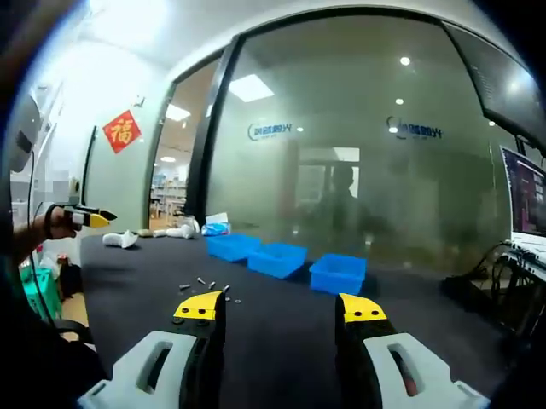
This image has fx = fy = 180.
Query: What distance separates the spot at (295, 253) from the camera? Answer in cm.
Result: About 56.3cm
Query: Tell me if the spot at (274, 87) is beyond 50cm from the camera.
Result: Yes
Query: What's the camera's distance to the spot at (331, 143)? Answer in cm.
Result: About 66.2cm
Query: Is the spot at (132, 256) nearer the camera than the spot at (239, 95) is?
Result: Yes
